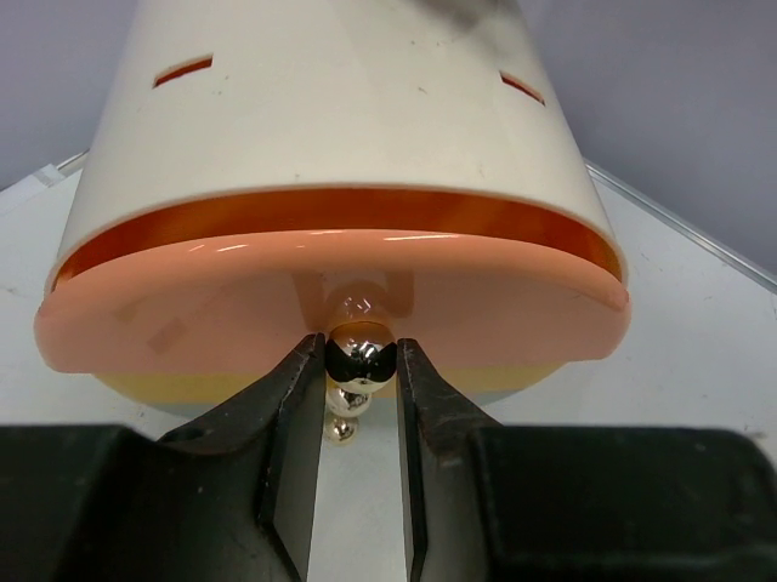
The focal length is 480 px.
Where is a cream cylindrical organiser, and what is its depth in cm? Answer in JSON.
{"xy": [308, 166], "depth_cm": 12.1}
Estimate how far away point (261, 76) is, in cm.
14.1
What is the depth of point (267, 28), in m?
0.153
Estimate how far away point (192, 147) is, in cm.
13.0
